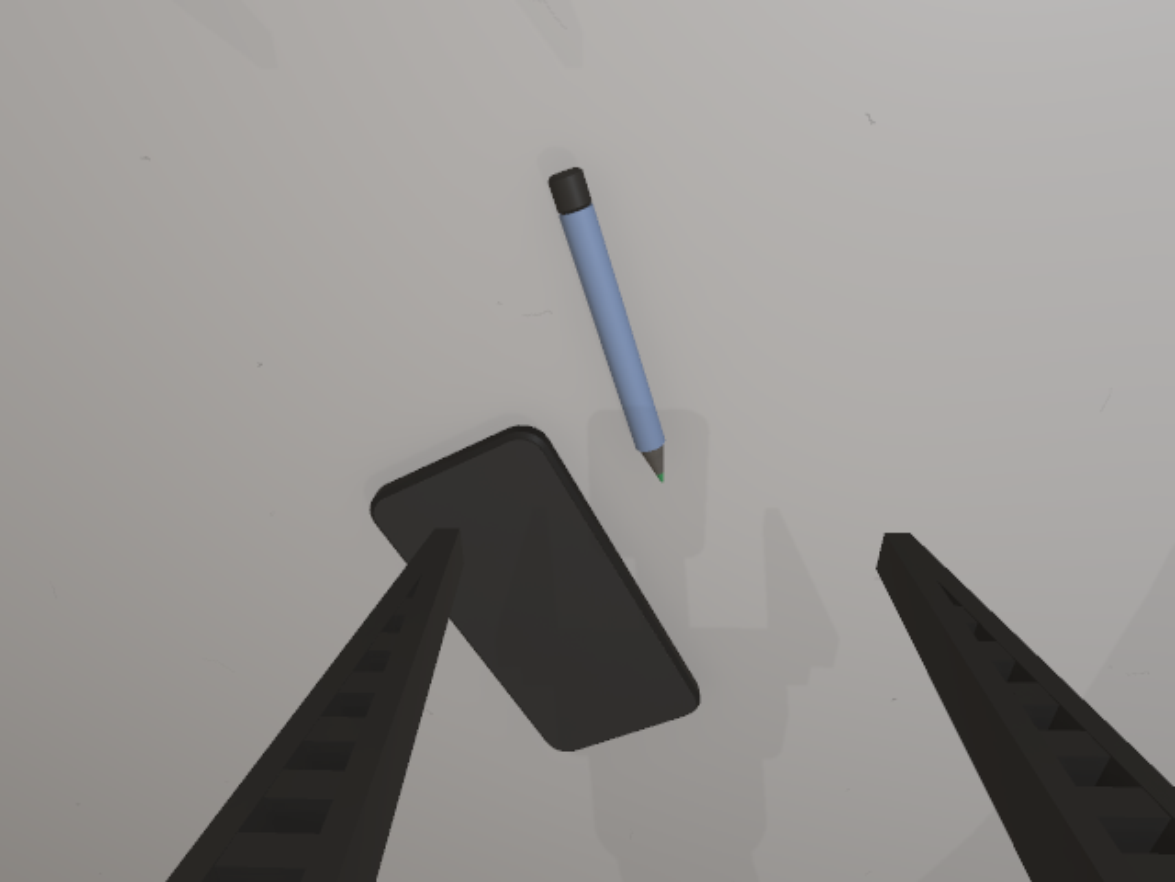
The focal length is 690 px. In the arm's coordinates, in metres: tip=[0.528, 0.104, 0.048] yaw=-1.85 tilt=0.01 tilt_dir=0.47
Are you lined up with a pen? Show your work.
Pen: pixel (608, 313)
Going straight down, the gripper lands at: (644, 324)
Offset right in the picture ~ -0.011 m
Offset up in the picture ~ 0.006 m
Picture right, in the arm's axes = (cos(yaw), sin(yaw)) = (cos(-1.85), sin(-1.85)) = (-0.276, -0.961)
Picture up, in the arm's axes = (-sin(yaw), cos(yaw)) = (0.961, -0.276)
Move = offset right * picture right + offset up * picture up = -0.011 * (-0.276, -0.961) + 0.006 * (0.961, -0.276) = (0.009, 0.009) m
Target = tip + move = (0.528, 0.104) + (0.009, 0.009) = (0.537, 0.113) m
Length of the move = sqrt(0.009**2 + 0.009**2) = 0.013 m
Lined up (within 0.02 m)? 0.013 < 0.02, so yes
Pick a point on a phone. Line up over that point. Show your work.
Phone: pixel (542, 590)
Going straight down, the gripper lands at: (644, 324)
Offset right in the picture ~ -0.034 m
Offset up in the picture ~ -0.098 m
Picture right, in the arm's axes = (cos(yaw), sin(yaw)) = (cos(-1.85), sin(-1.85)) = (-0.276, -0.961)
Picture up, in the arm's axes = (-sin(yaw), cos(yaw)) = (0.961, -0.276)
Move = offset right * picture right + offset up * picture up = -0.034 * (-0.276, -0.961) + (-0.098) * (0.961, -0.276) = (-0.085, 0.060) m
Target = tip + move = (0.528, 0.104) + (-0.085, 0.060) = (0.443, 0.164) m
Length of the move = sqrt((-0.085)**2 + 0.060**2) = 0.104 m
Already lined up (within 0.02 m)? 0.104 >= 0.02, so no
